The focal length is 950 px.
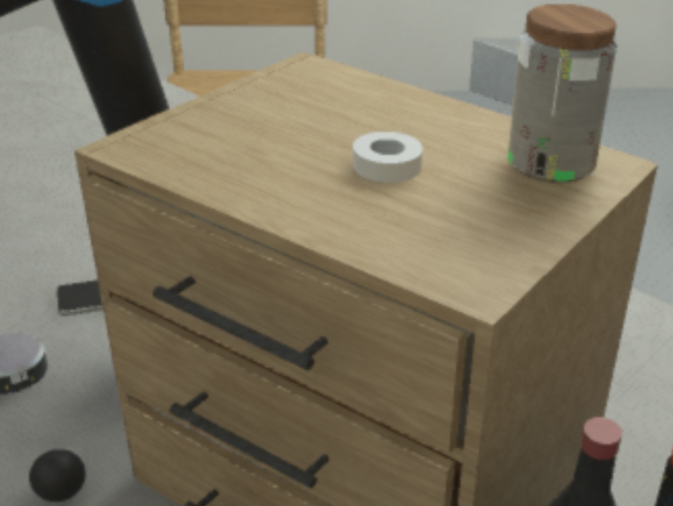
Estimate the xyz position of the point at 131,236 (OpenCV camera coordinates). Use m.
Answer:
(-0.177, -0.013, 0.864)

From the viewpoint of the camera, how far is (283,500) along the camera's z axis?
35.74 inches

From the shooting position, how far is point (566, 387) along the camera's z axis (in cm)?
87.0

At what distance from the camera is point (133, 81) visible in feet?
3.317

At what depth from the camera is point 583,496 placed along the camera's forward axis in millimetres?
737

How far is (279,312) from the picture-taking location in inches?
30.84

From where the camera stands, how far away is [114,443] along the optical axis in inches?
44.99

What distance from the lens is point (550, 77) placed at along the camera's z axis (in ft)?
2.569

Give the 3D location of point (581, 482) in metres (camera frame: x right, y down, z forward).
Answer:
(0.195, 0.183, 0.733)

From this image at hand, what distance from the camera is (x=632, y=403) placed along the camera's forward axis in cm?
118.4
